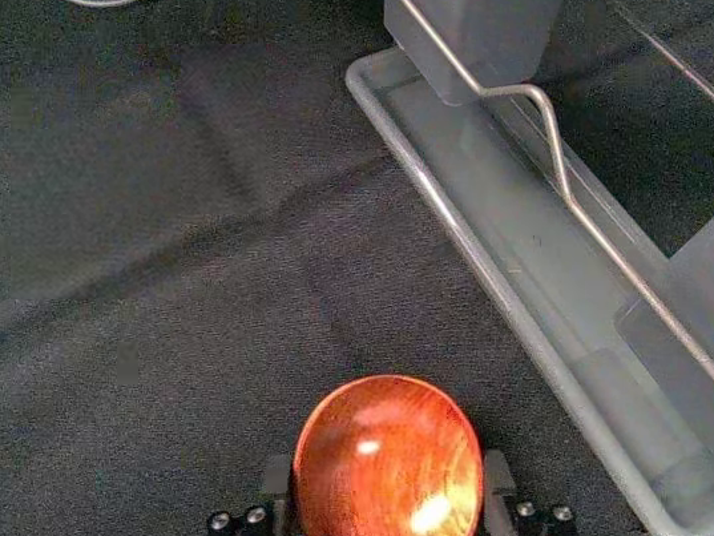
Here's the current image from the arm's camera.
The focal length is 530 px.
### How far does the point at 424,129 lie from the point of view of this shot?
About 9.8 inches.

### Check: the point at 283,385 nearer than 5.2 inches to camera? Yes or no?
No.

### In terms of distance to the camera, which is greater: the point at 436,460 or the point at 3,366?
Looks like the point at 3,366.

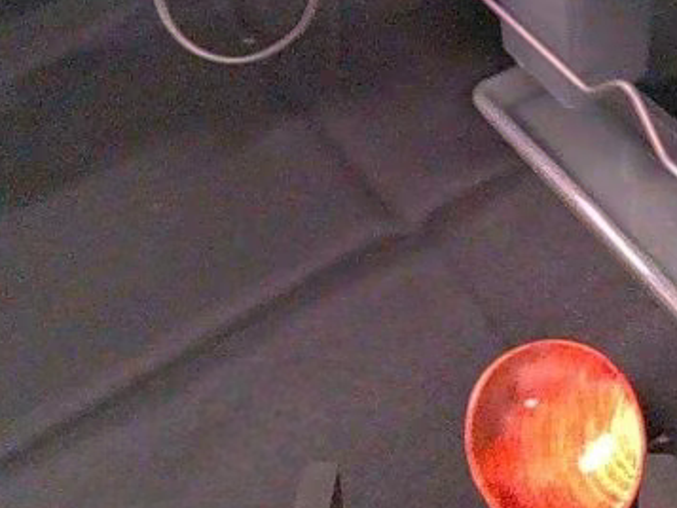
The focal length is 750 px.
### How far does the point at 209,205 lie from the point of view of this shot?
About 15.6 inches.

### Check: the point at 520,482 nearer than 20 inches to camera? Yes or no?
Yes.

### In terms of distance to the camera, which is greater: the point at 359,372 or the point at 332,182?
Looks like the point at 332,182.

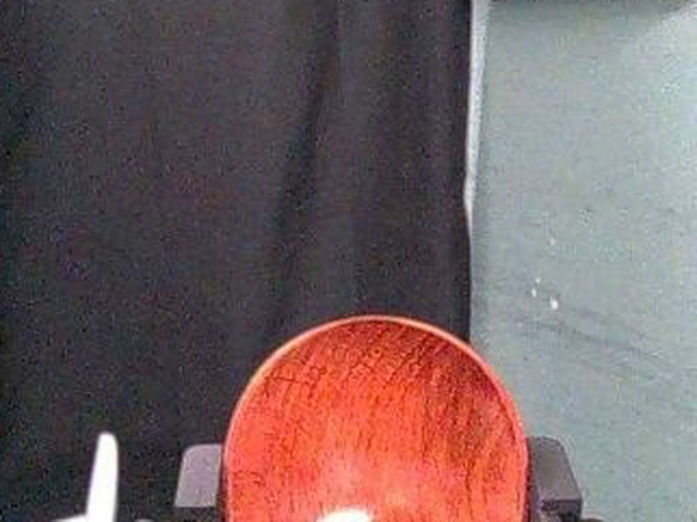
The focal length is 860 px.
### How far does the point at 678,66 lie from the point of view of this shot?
About 27.3 inches.

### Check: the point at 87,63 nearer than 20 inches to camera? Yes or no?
No.

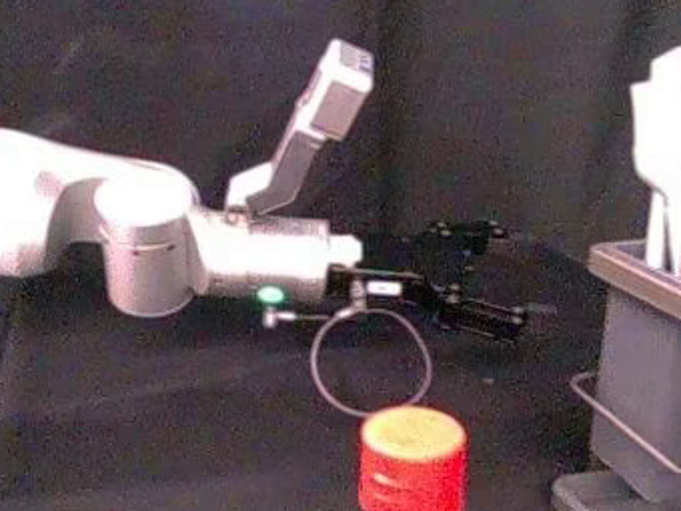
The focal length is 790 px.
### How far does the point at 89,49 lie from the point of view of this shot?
About 32.9 inches.

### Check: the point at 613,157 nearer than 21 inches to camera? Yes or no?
No.

